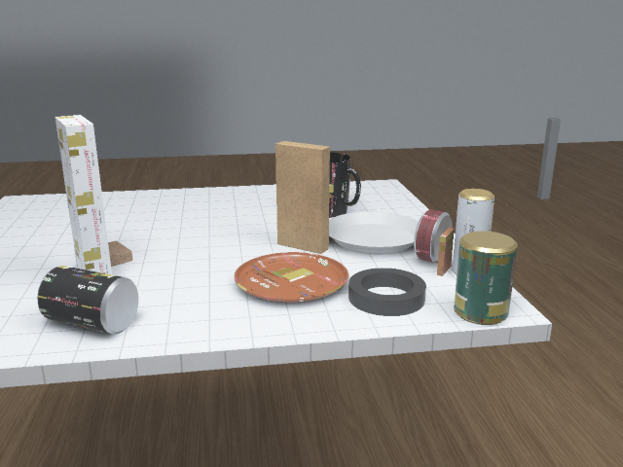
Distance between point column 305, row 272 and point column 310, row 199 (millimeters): 133 mm
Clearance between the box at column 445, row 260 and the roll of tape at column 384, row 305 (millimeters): 64 mm
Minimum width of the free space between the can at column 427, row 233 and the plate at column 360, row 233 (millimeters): 14 mm
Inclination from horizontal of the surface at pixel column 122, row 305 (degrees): 90°
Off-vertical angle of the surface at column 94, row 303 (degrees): 28°
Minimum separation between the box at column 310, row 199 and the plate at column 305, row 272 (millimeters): 37 mm
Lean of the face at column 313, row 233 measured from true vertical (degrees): 0°
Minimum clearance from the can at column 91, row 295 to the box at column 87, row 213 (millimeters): 46 mm
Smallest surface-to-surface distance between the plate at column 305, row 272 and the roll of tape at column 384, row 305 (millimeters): 7 mm
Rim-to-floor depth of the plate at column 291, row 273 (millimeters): 11 mm
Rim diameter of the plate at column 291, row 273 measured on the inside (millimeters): 168 mm
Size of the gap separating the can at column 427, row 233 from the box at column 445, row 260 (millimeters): 12 mm
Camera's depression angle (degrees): 21°
